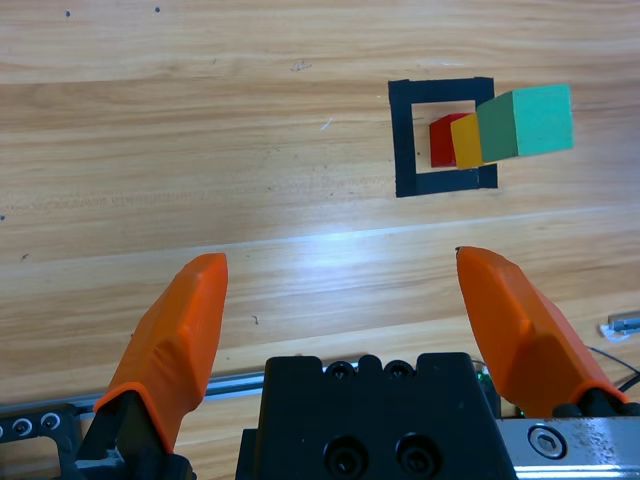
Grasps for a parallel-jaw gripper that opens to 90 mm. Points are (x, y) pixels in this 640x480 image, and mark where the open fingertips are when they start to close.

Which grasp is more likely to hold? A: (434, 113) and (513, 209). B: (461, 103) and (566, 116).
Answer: B

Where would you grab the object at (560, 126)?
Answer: [[490, 182], [543, 80]]

